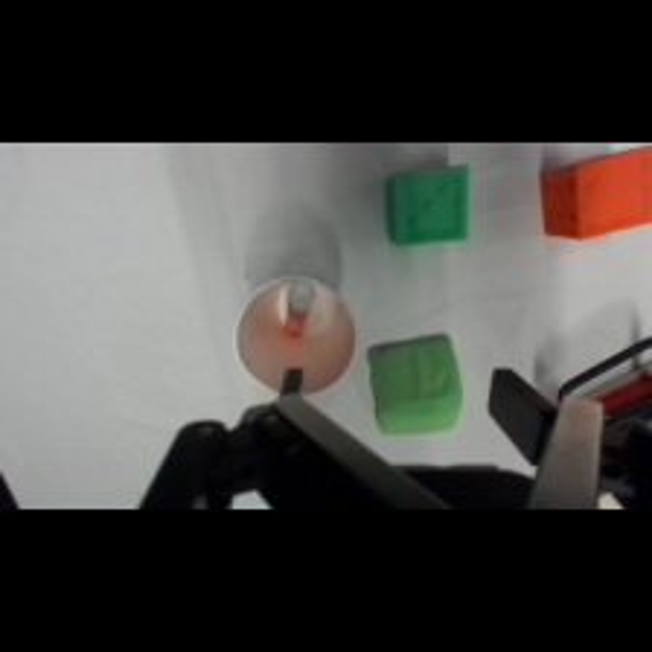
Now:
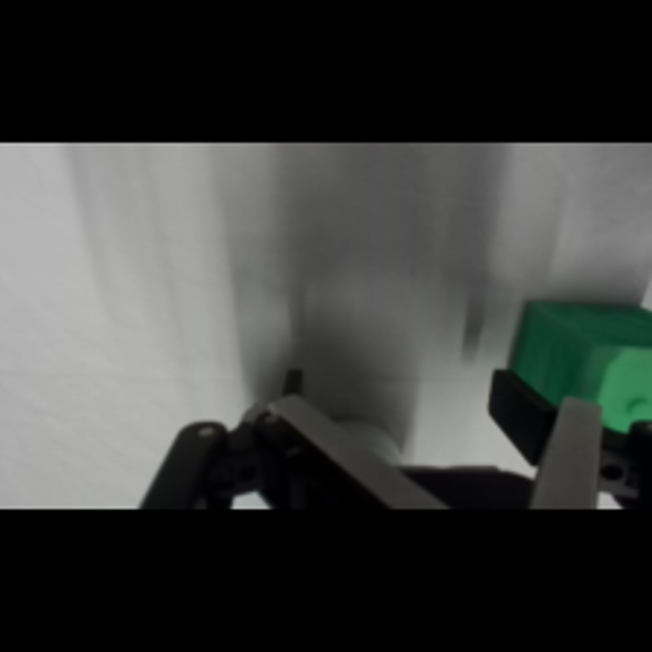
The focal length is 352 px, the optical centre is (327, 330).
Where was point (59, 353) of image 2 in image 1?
[127, 258]
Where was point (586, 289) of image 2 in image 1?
[414, 167]
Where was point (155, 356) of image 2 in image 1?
[183, 250]
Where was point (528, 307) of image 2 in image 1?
[386, 182]
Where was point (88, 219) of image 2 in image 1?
[141, 171]
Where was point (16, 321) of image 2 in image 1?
[101, 241]
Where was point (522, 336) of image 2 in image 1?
[386, 200]
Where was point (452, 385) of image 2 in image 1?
[356, 239]
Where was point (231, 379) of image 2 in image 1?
[229, 258]
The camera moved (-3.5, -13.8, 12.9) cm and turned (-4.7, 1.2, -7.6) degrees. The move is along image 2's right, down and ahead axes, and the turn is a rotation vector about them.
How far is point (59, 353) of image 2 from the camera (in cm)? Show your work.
Match in image 1: (127, 258)
Lens distortion: small
With the camera's turn undone = (127, 258) rotated by (4.7, -1.2, 7.6) degrees = (126, 199)
Shift in y = 199 - 353 = -154 px
Pixels from centre = 199 - 330 = -131 px
Depth = (focal length * move down - pixels from centre * move ahead) / shift = (352 * (-13.8) - (-131) * 12.9) / (-154) = (-4857.6 - (-1689.9)) / (-154) = -3167.7 / (-154) = 20.6 cm
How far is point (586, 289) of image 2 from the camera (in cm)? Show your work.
Match in image 1: (414, 167)
Lens distortion: small
With the camera's turn undone = (414, 167) rotated by (4.7, -1.2, 7.6) degrees = (433, 145)
Shift in x = 433 - 586 = -153 px
Pixels from centre = 433 - 327 = 106 px
Depth = (focal length * move right - pixels from centre * move ahead) / shift = (352 * (-3.5) - 106 * 12.9) / (-153) = (-1232 - 1367.4) / (-153) = -2599.4 / (-153) = 17.0 cm
